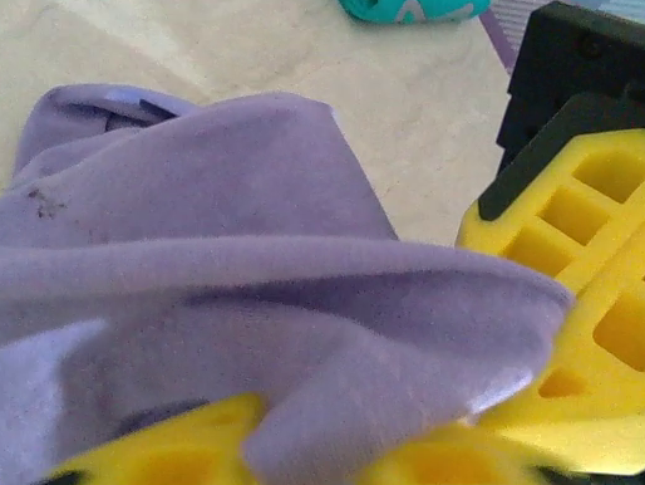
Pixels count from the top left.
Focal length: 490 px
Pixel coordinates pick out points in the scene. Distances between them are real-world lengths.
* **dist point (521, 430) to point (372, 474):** 26 millimetres
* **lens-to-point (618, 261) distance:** 85 millimetres
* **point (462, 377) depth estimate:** 75 millimetres
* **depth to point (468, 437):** 73 millimetres
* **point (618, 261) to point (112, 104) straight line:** 277 millimetres
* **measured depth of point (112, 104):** 283 millimetres
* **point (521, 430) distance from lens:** 78 millimetres
